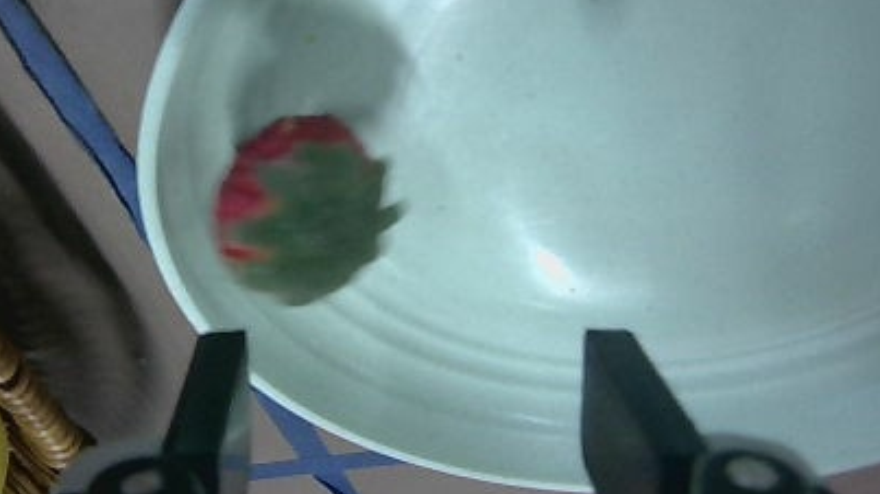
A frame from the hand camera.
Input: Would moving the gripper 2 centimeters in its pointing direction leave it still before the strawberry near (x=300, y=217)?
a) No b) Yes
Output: b) Yes
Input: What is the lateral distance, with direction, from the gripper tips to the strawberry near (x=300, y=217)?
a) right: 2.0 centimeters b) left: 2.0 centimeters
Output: b) left: 2.0 centimeters
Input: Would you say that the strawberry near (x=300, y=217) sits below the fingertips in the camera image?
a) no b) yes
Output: a) no
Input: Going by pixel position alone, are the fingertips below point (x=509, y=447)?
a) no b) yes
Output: a) no
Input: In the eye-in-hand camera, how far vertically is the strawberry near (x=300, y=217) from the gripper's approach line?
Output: up: 1.6 centimeters
